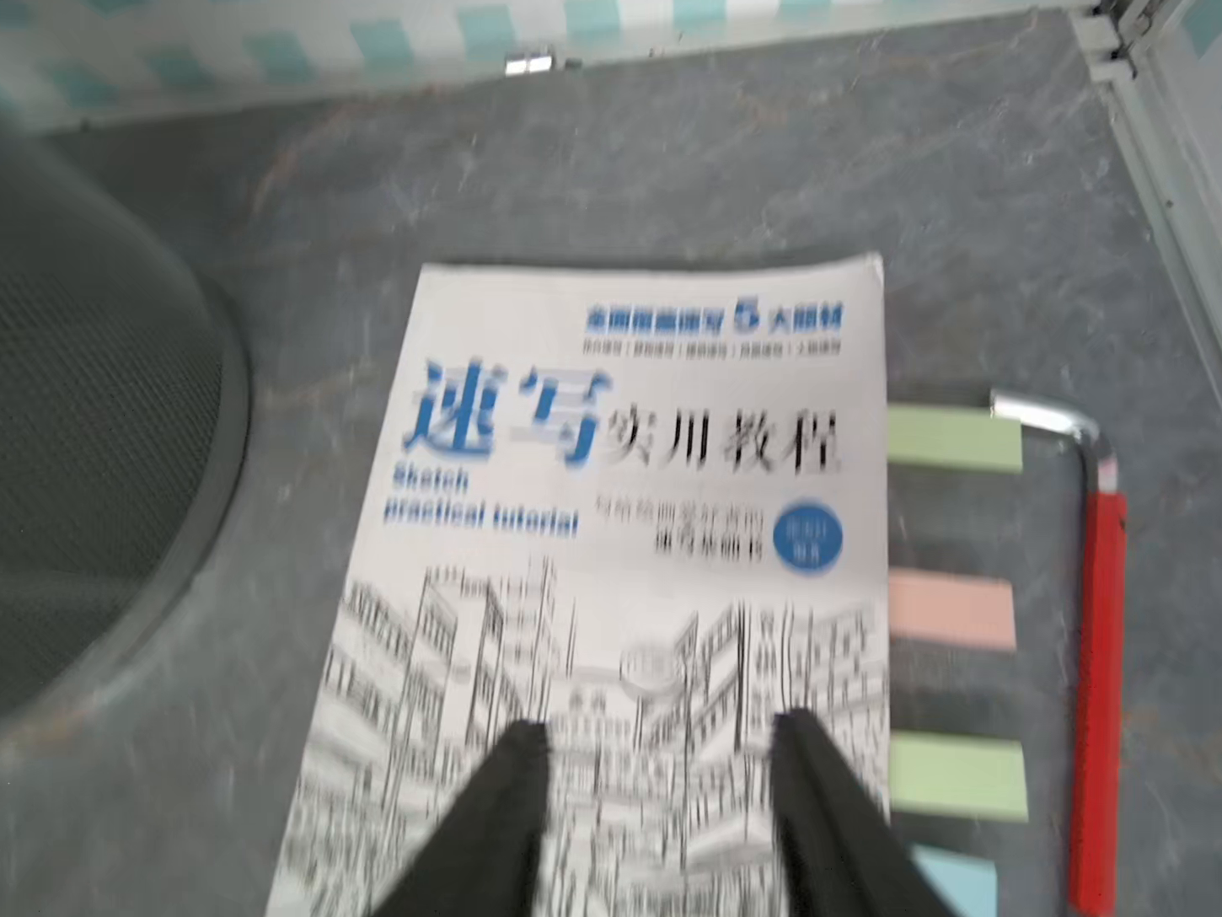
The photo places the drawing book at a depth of 0.221 meters.
